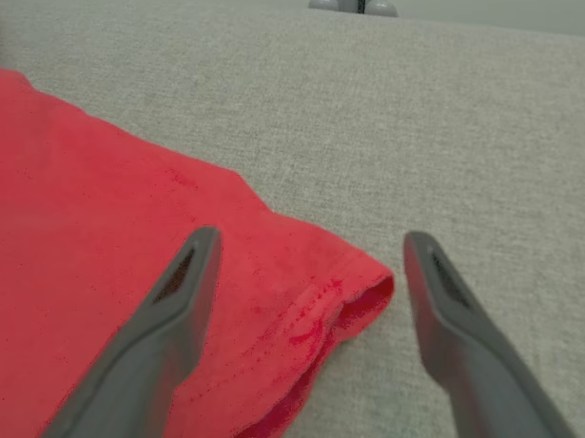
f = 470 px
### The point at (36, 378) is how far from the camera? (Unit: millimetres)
It's 124 mm away.

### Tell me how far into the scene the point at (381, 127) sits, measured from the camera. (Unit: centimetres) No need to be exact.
The depth is 20 cm.

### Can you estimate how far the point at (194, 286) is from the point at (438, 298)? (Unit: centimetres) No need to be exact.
Estimated: 5 cm.

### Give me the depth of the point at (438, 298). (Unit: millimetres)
Close to 84 mm.

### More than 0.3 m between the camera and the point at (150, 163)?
no

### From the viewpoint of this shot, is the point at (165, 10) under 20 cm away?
no

